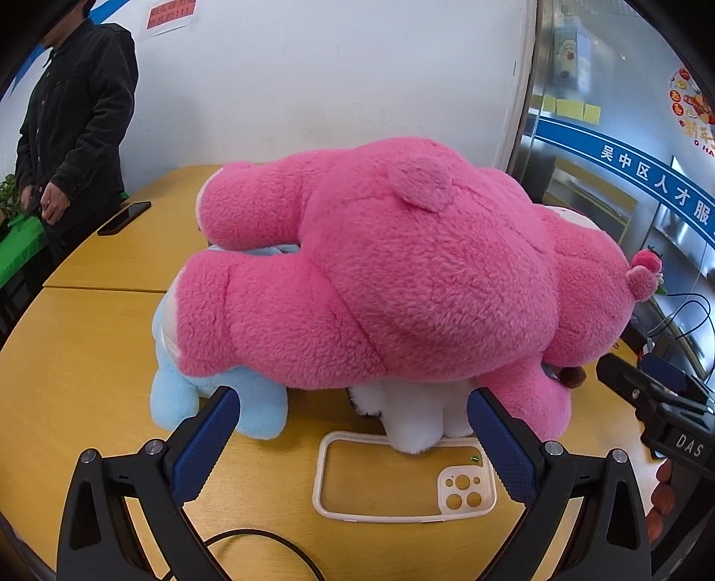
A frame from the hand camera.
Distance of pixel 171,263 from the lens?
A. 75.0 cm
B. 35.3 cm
B

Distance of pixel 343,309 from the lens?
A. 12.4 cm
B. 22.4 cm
A

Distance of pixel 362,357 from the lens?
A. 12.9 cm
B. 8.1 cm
A

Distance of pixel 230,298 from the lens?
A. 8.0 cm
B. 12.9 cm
B

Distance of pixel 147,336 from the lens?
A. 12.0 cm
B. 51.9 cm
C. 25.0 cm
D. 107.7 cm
C

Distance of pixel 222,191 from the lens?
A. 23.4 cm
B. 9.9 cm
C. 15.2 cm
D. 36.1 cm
C

